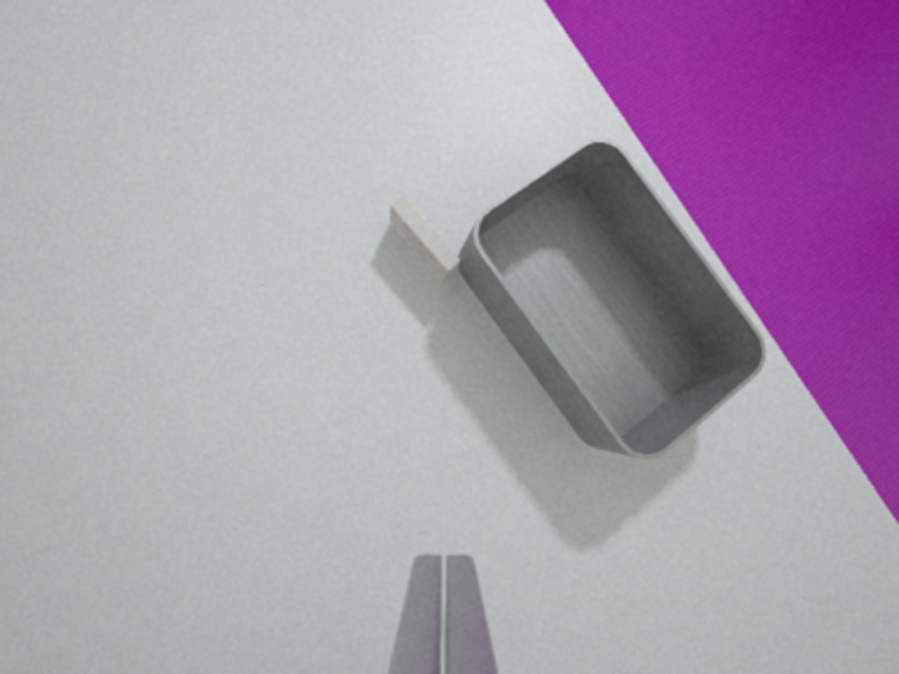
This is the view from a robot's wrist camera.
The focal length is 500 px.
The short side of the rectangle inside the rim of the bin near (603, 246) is 5.4 inches.
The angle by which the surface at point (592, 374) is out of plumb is 90°.
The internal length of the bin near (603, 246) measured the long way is 8.5 inches.
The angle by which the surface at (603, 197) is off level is 89°.
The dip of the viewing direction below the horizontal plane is 80°.
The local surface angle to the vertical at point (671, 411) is 0°.
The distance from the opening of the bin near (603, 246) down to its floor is 2.9 inches.
